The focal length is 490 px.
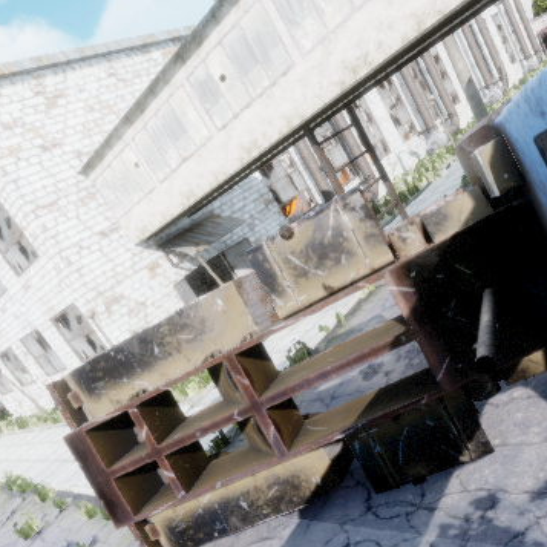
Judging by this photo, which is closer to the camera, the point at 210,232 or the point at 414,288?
the point at 414,288

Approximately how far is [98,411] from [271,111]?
8.34 metres

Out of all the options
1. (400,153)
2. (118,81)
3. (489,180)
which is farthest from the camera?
(400,153)

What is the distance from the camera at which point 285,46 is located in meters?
11.1

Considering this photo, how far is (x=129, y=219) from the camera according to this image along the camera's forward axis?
1741 centimetres

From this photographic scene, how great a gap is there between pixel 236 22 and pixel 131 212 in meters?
7.73

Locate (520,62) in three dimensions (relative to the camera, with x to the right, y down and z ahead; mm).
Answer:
(25682, -21654, 53795)

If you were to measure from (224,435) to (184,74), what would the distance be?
913cm

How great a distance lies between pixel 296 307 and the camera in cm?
535

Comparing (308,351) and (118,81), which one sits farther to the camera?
(118,81)

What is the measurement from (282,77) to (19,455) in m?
17.4

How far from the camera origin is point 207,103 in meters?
17.7

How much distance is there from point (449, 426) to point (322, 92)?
322 inches

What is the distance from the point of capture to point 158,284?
59.6 ft

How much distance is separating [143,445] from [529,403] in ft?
15.9

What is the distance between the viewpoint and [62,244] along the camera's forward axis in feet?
53.5

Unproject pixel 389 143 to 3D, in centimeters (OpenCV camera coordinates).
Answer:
(730, -799, 3189)

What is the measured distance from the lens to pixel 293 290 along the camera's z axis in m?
5.32

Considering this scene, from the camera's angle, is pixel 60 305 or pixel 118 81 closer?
pixel 60 305

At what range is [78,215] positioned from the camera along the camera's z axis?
16982mm

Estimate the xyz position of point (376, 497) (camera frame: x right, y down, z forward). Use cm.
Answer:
(117, 256, 532)

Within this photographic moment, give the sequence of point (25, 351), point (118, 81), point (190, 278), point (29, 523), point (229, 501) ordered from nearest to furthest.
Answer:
1. point (229, 501)
2. point (29, 523)
3. point (118, 81)
4. point (25, 351)
5. point (190, 278)

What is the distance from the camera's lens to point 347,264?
5.16m
